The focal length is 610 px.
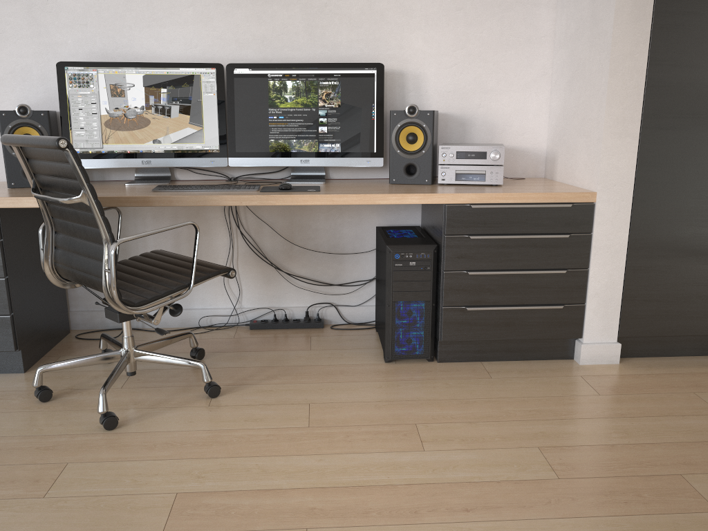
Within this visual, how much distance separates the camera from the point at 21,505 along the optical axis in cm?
171

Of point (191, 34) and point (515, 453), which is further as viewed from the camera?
point (191, 34)

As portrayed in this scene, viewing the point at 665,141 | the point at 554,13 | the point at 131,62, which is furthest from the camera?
the point at 554,13

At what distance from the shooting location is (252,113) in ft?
9.18

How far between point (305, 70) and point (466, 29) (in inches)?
31.2

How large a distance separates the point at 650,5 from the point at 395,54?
1.09m

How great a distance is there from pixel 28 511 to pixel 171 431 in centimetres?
51

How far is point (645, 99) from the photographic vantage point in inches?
95.6

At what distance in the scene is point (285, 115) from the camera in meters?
2.80

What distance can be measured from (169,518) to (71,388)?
1026mm

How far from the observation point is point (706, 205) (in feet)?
8.35

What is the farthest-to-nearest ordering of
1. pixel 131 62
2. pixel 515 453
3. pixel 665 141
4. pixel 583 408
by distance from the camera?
pixel 131 62 > pixel 665 141 > pixel 583 408 > pixel 515 453

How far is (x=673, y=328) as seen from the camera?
2.67 meters

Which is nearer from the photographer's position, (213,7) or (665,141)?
(665,141)

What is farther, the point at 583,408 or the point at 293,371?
the point at 293,371

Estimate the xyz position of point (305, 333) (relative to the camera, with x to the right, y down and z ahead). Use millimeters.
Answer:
(-242, 339, 3050)

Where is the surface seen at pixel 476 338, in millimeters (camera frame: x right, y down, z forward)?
(523, 312, 2625)

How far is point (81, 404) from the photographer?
90.7 inches

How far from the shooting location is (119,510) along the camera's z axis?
169 cm

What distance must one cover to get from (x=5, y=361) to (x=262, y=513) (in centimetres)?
153

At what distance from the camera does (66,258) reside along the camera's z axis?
89.4 inches

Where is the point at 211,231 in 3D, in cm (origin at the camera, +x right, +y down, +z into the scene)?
(-71, -17, 305)

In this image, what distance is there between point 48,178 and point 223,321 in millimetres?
1221
